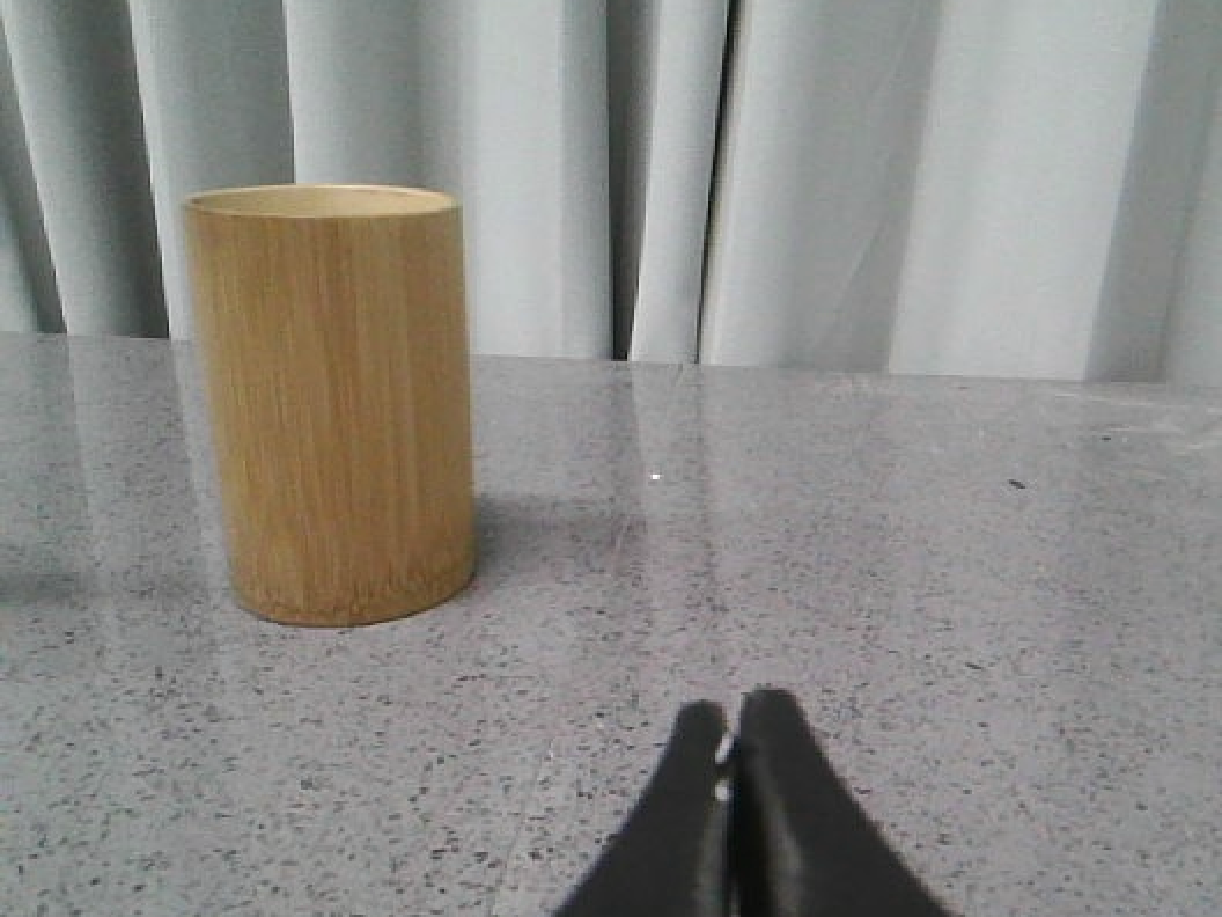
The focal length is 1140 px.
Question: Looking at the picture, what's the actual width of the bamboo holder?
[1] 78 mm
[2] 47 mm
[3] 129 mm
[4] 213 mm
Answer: 1

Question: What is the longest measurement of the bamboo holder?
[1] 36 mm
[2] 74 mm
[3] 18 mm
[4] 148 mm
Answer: 4

